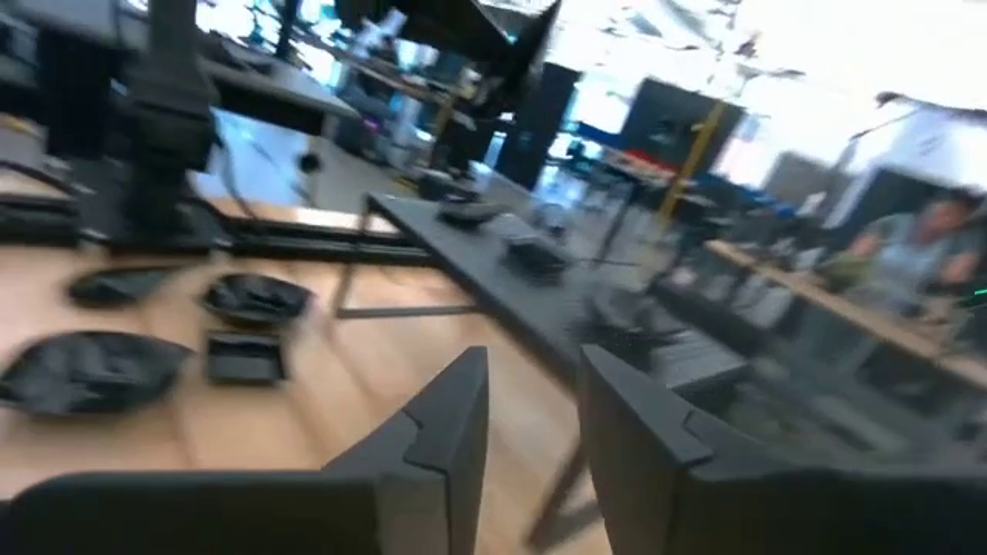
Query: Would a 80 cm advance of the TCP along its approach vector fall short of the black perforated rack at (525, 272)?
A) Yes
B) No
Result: B)
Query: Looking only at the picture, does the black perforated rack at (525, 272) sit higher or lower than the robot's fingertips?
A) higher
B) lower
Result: A)
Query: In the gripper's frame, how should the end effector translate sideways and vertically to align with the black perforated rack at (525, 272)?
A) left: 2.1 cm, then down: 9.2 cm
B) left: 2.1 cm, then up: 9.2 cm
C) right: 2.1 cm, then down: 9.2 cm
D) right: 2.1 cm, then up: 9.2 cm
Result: C)
